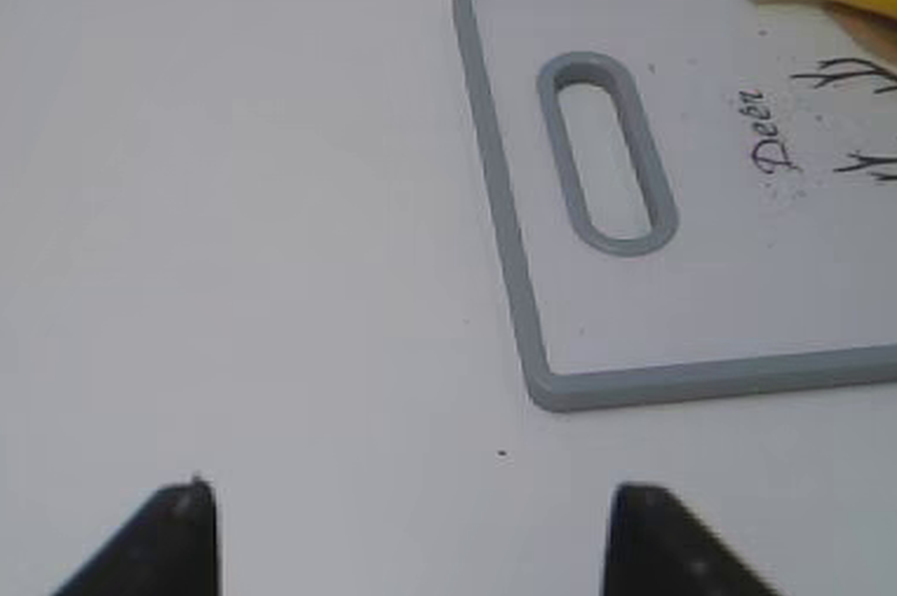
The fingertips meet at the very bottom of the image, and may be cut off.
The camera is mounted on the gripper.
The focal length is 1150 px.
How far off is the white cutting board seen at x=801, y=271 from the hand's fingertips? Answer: Roughly 0.331 metres.
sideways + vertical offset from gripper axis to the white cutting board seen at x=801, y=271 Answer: 0.144 metres to the right, then 0.074 metres down.
